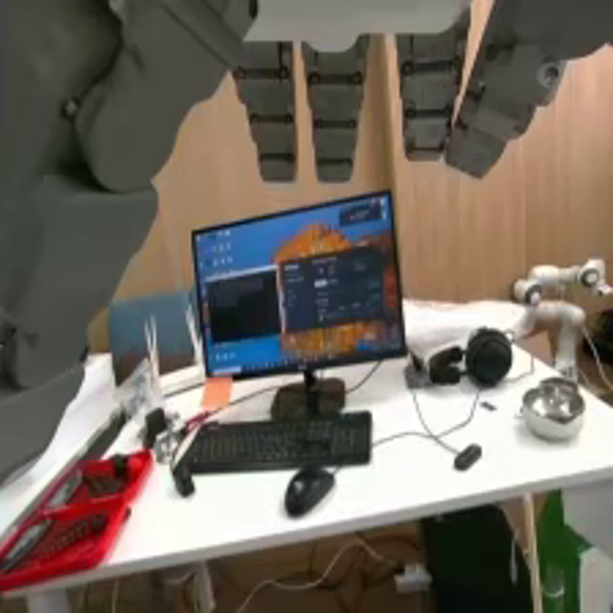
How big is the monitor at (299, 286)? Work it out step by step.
Real span: about 54.1 cm
Opposite edges: (198, 299), (399, 275)
Apparent span = sqrt((399 - 198)^2 + (299 - 275)^2) = 202 px
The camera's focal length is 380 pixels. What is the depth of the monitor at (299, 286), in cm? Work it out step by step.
Depth = focal length * real span / apparent span = 380 * 54.1 / 202 = 101.8 cm
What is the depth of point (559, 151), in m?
2.457
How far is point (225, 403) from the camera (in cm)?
98.8
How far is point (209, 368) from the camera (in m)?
1.040
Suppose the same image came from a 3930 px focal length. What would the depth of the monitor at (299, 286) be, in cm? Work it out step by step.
Depth = focal length * real span / apparent span = 3930 * 54.1 / 202 = 1052.5 cm
